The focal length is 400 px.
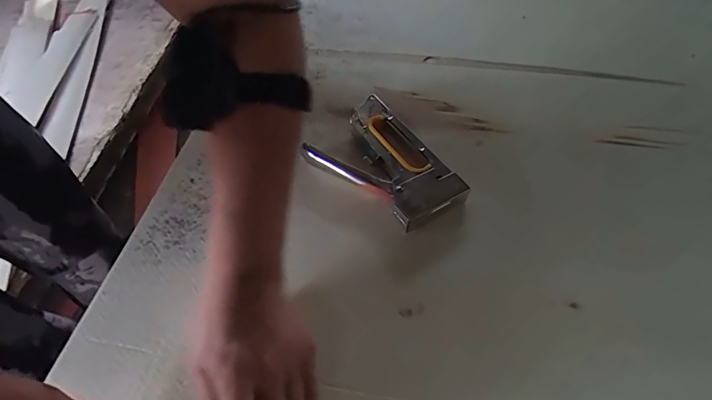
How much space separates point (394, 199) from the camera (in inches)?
15.90

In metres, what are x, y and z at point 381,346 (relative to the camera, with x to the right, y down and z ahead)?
(0.025, 0.141, 0.388)

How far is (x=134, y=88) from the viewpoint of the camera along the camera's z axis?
1.378 meters

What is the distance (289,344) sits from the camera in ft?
0.950

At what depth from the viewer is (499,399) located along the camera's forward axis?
369mm

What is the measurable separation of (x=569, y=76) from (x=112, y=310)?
2.071ft

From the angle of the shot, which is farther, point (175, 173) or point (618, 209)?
point (618, 209)

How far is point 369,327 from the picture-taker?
389 mm

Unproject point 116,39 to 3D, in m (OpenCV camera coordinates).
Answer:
(-0.941, -0.629, 1.578)

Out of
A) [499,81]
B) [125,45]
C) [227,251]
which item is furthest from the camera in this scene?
[125,45]

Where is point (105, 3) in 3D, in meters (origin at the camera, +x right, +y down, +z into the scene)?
(-1.062, -0.832, 1.705)

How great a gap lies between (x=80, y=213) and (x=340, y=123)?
1.291 feet

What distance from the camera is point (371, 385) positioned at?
0.384 meters

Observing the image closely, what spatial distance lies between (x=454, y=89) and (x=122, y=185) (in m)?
1.123

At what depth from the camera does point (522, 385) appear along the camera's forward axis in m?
0.368

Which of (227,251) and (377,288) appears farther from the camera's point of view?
(377,288)

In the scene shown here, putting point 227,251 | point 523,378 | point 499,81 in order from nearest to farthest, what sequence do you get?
point 227,251
point 523,378
point 499,81

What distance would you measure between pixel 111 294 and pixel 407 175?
0.300m

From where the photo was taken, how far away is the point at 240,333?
0.281m

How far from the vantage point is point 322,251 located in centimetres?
39.7

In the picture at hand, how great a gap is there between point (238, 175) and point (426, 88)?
1.085 feet

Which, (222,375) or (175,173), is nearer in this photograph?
(222,375)

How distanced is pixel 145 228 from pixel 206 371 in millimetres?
183
